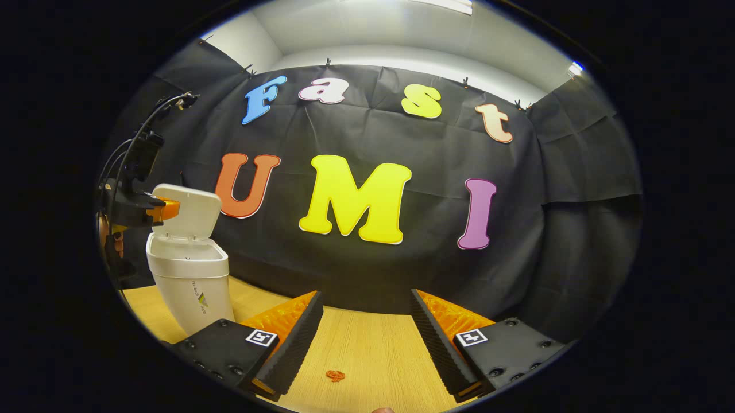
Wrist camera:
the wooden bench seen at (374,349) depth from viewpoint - 402 mm
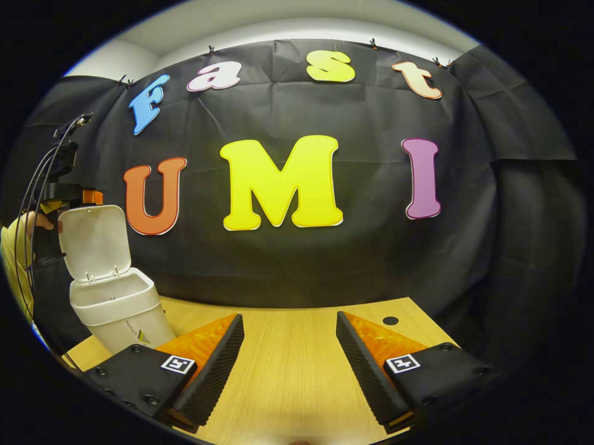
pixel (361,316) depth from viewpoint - 590 mm
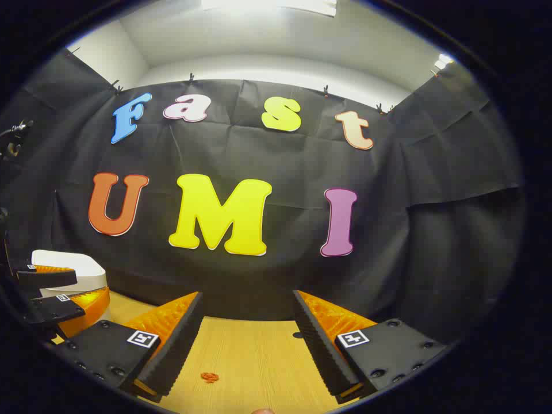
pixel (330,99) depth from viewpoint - 902 mm
